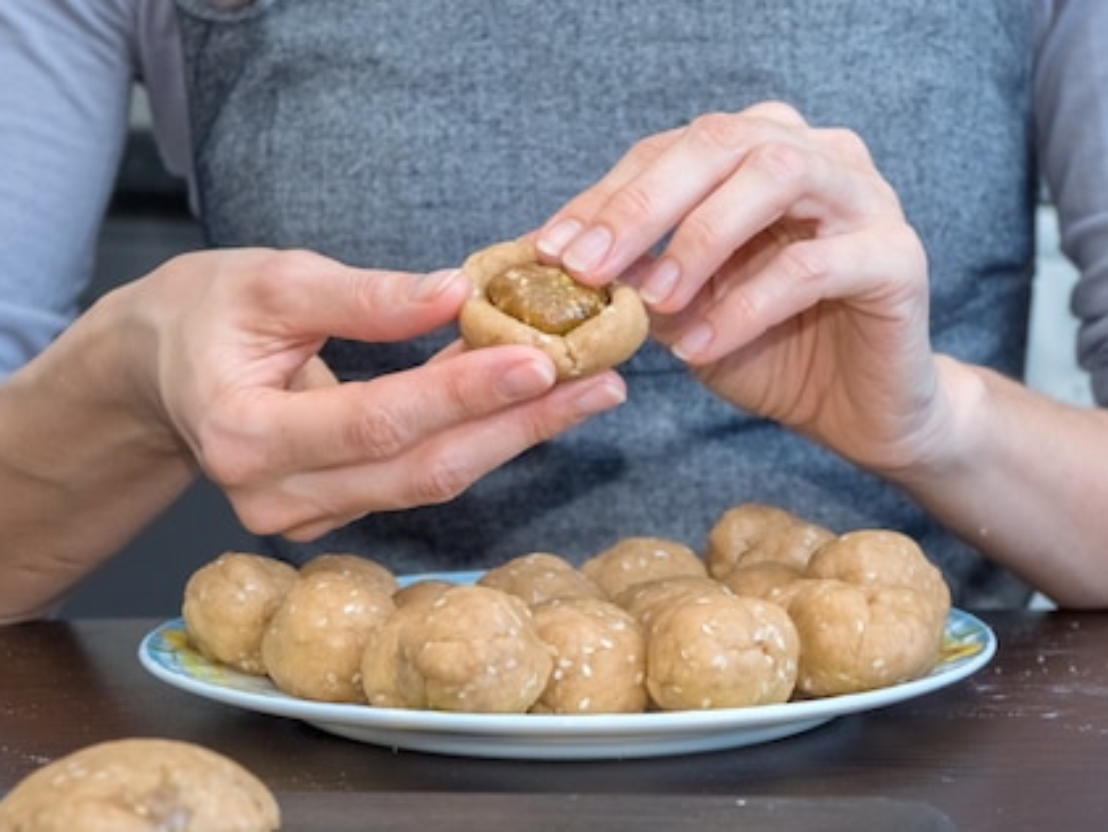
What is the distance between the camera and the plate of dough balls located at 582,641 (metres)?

1.121 m

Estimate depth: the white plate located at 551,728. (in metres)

1.076 m

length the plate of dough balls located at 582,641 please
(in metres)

0.260 m

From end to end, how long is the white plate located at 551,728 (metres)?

0.249 m

